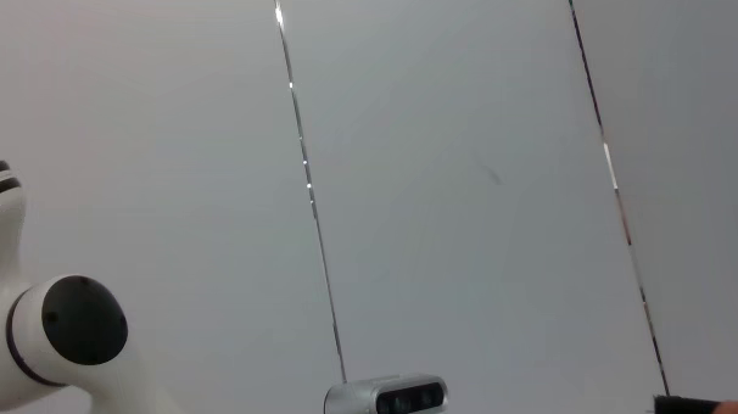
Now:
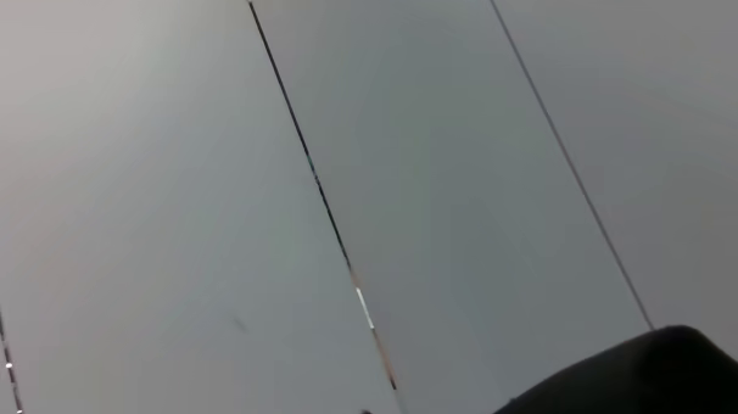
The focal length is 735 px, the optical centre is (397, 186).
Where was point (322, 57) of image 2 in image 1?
out of view
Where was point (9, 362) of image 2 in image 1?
[309, 185]
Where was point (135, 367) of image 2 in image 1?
[405, 202]
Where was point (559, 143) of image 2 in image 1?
out of view
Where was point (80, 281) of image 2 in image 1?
[365, 125]
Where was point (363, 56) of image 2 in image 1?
out of view
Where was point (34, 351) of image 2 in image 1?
[328, 179]
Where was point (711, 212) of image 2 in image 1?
out of view
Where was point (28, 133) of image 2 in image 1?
out of view
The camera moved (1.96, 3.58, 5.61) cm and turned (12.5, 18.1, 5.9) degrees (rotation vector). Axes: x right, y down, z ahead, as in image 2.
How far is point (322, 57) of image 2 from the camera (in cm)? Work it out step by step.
In image 1: out of view, so can't triangulate
Depth by eye ≈ 95.5 cm
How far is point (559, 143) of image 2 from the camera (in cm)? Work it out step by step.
In image 1: out of view, so can't triangulate
Depth by eye ≈ 69.9 cm
